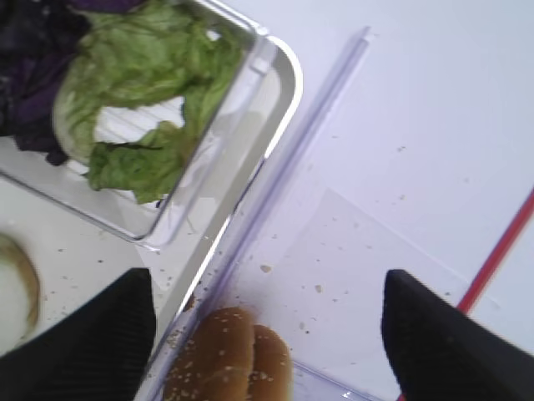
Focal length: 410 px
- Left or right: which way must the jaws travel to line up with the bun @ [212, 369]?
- Left.
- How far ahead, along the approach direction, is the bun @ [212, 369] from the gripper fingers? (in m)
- 0.067 m forward.
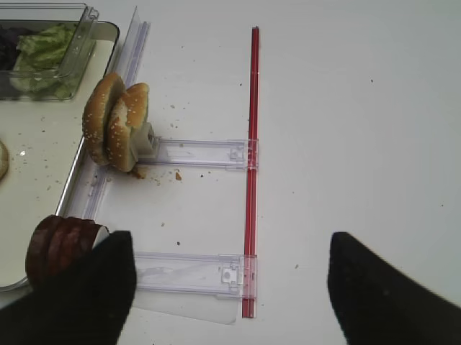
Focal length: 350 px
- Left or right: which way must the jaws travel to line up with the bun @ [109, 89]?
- Left.
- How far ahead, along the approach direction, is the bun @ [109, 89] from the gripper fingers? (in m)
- 0.232 m forward.
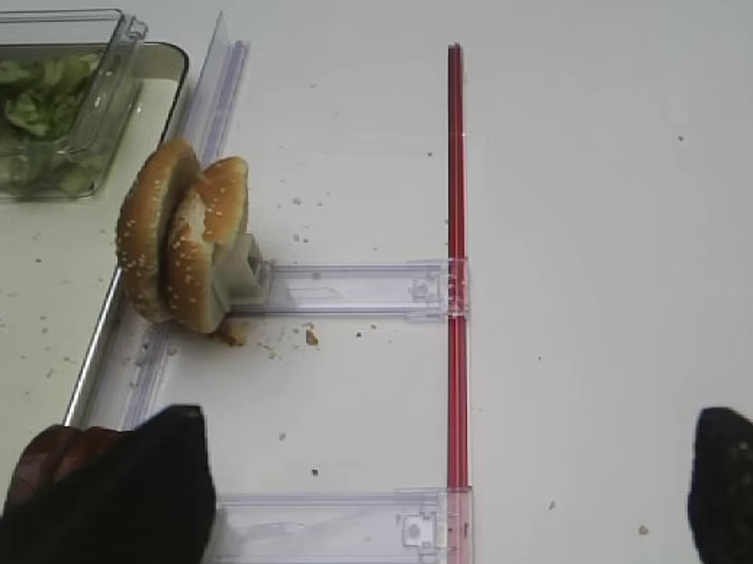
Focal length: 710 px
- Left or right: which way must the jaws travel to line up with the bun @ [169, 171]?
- Left.
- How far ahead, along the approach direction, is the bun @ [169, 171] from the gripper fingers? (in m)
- 0.233 m forward.
